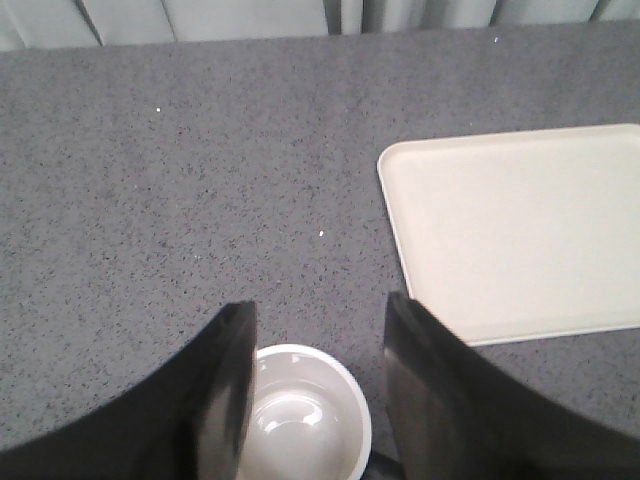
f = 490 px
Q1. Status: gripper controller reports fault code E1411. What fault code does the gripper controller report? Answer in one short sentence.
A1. The gripper controller reports fault code E1411.

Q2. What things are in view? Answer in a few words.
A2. White cup or bowl, cream tray, speckled dark countertop, gripper fingers.

Q3. does the camera sit more than 0.7 m from the white mug @ 301,421
A3. No

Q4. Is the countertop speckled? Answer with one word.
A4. Yes

Q5. how far away is the spot at pixel 421,70 from the camera in this shot
(Unit: metres) Just the number.
A5. 0.587

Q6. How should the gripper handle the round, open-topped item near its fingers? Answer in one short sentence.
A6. Grip it gently by the rim and keep it upright.

